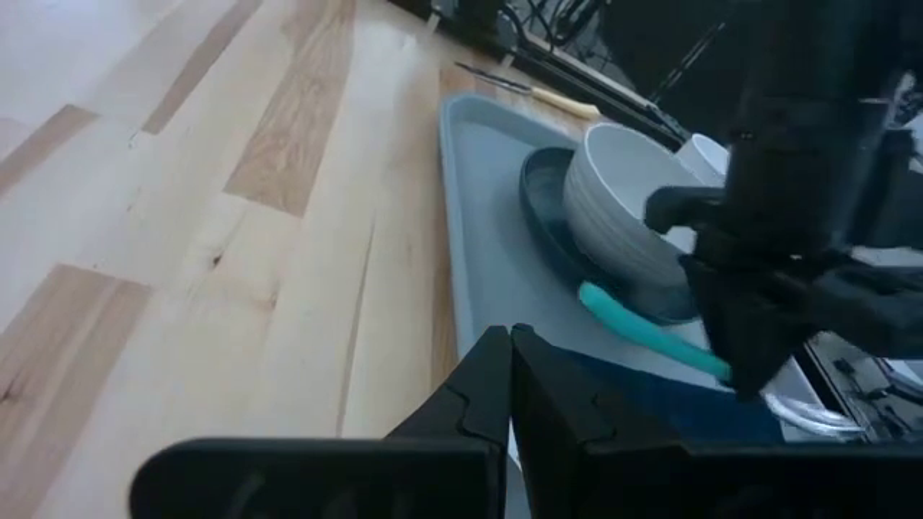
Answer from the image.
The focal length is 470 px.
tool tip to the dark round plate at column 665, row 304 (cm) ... 29.8
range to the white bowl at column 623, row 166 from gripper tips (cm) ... 35.1
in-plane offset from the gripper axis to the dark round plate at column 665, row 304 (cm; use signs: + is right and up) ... (+14.8, -10.5)
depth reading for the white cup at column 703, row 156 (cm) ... 45.4
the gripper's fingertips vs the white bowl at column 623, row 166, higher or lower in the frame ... lower
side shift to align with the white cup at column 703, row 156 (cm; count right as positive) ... +22.2
